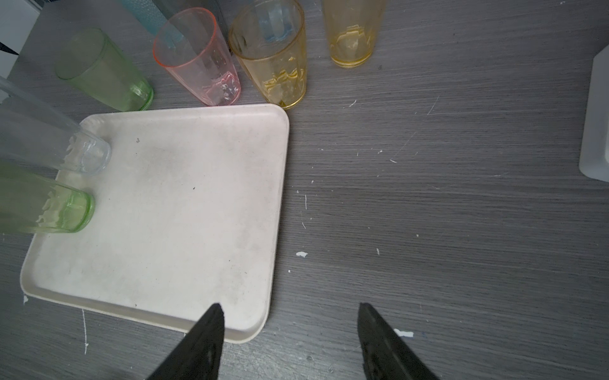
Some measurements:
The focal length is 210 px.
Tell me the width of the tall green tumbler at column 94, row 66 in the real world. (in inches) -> 2.9 inches
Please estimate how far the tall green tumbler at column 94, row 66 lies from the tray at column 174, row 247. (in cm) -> 24.2 centimetres
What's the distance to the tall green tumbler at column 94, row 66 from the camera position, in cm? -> 27.5 centimetres
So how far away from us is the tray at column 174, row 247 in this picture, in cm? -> 27.6 centimetres
